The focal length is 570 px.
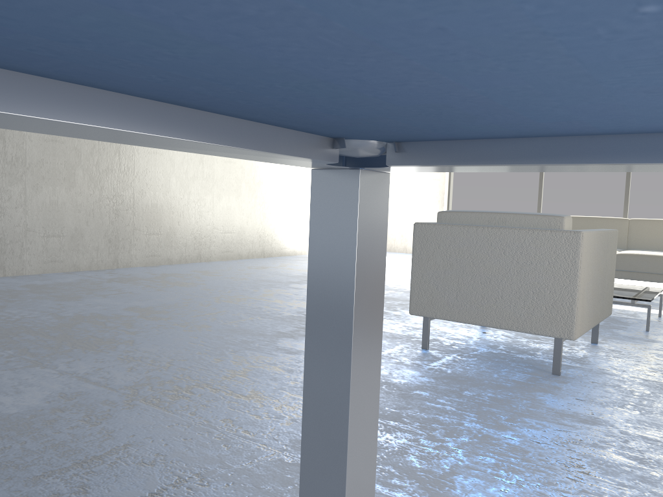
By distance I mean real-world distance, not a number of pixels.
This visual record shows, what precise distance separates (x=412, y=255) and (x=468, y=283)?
299 millimetres

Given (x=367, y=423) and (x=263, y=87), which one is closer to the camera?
(x=263, y=87)

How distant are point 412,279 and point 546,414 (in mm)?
965

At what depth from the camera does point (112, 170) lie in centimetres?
518

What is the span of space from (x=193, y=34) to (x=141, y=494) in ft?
3.89

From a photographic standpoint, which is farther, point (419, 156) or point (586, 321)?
point (586, 321)

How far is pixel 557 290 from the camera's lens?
2.32 meters

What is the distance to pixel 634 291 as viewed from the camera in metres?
3.66

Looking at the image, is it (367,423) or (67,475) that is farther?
(67,475)

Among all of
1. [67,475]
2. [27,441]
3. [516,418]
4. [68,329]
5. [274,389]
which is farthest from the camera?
[68,329]

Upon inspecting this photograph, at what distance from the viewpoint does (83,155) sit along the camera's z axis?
494cm

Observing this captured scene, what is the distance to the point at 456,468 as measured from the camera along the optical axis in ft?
4.78

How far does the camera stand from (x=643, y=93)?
466 mm

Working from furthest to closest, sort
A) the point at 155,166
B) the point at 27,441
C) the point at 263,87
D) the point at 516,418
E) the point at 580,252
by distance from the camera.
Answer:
the point at 155,166
the point at 580,252
the point at 516,418
the point at 27,441
the point at 263,87

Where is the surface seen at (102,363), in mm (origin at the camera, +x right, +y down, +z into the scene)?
(-900, 452, 2257)

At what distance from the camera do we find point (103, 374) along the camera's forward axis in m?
2.12

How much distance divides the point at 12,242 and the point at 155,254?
1.37 meters

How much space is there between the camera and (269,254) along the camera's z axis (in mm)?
7002

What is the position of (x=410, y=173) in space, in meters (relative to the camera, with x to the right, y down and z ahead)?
(1.16, -1.11, 8.45)

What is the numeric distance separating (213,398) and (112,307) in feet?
5.76

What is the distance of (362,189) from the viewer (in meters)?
0.97

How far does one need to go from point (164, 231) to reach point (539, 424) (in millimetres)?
4593

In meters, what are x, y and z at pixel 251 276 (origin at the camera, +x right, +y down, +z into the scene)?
(-0.72, 0.25, 5.15)
